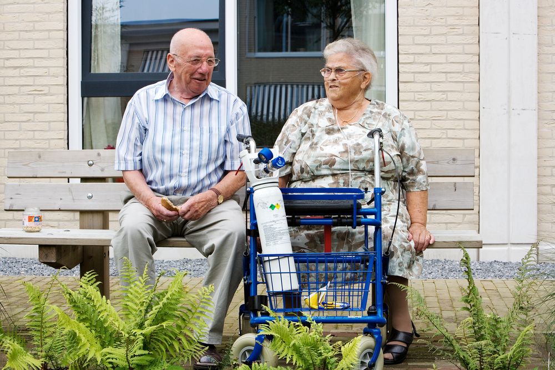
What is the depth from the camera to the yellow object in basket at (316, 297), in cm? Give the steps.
Opposite edges: (303, 300), (329, 283)
Real span across the view ≈ 13.5 cm
Span in pixels = √((329 - 303)² + (300 - 283)²) = 31 px
Focal length ≈ 710 px
Depth = focal length · real span / span in pixels = 710 · 13.5 / 31 = 309.2 cm
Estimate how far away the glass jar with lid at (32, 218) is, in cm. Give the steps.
Opposite edges: (32, 207), (32, 232)
Real span across the view ≈ 14.8 cm
Span in pixels = 232 - 207 = 25 px
Depth = focal length · real span / span in pixels = 710 · 14.8 / 25 = 420.3 cm
